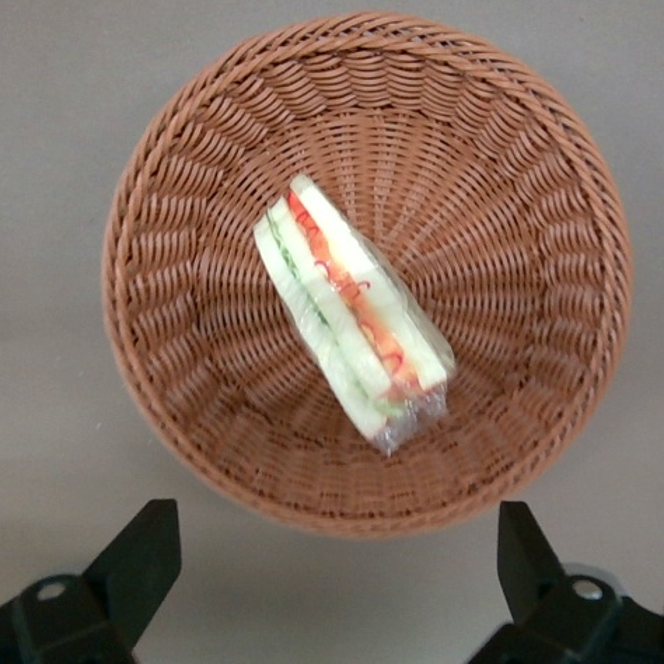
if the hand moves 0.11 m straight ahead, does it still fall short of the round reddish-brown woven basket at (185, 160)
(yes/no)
yes
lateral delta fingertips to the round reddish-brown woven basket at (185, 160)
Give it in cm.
Just about 9.4 cm left.
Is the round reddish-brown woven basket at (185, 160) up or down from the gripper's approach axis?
Shift up.
